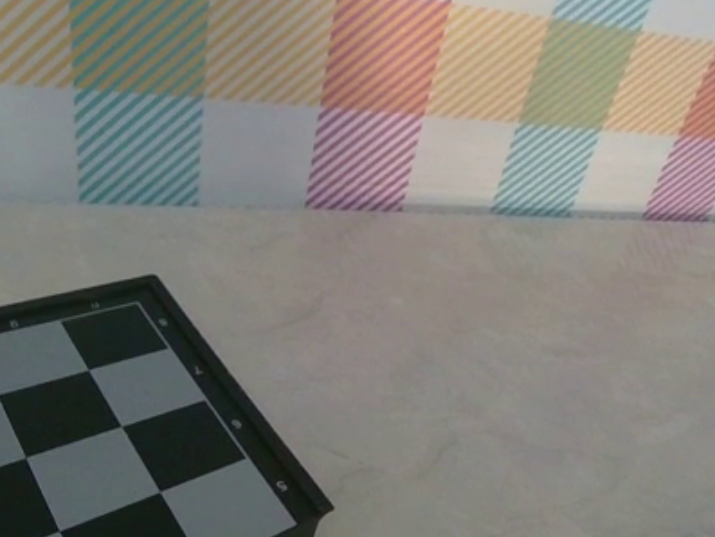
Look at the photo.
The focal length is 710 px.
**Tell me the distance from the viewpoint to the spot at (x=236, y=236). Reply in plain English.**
The spot at (x=236, y=236) sits 52.4 centimetres from the camera.

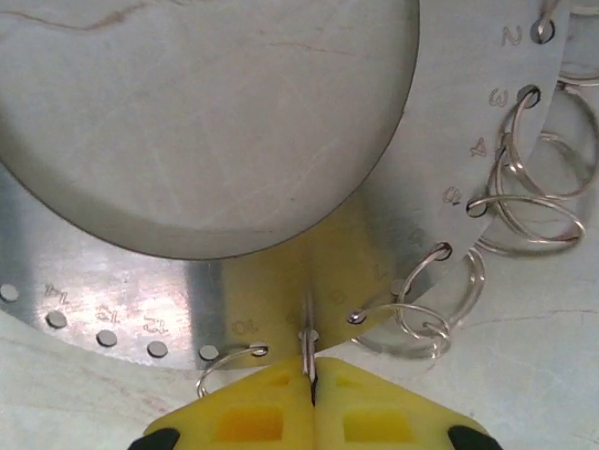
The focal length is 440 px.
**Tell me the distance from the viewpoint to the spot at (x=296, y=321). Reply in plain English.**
The spot at (x=296, y=321) sits 10.0 centimetres from the camera.

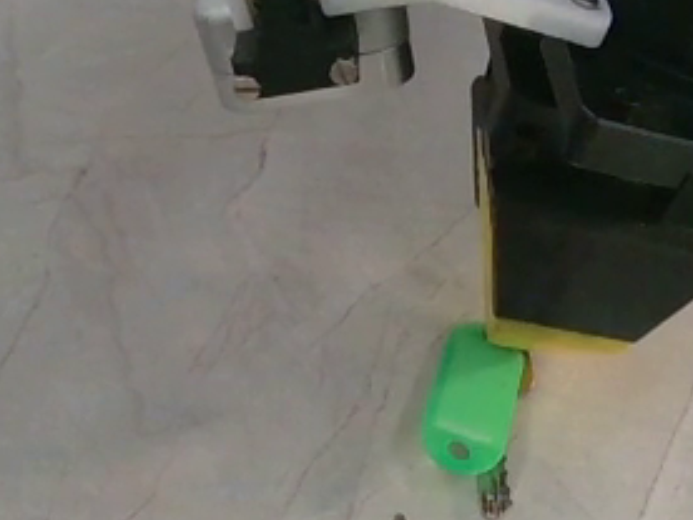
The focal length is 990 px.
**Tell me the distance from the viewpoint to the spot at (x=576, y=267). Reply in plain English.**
The spot at (x=576, y=267) sits 20.9 centimetres from the camera.

